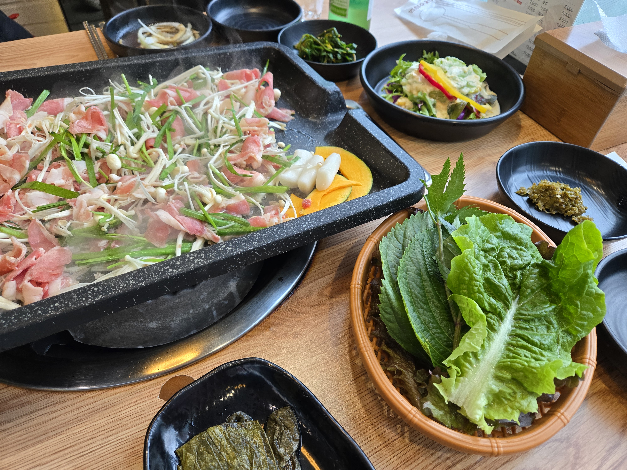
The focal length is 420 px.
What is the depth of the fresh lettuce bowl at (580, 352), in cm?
31.0
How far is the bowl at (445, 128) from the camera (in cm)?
51.4
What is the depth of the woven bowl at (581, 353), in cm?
31.0
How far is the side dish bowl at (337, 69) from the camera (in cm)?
57.8
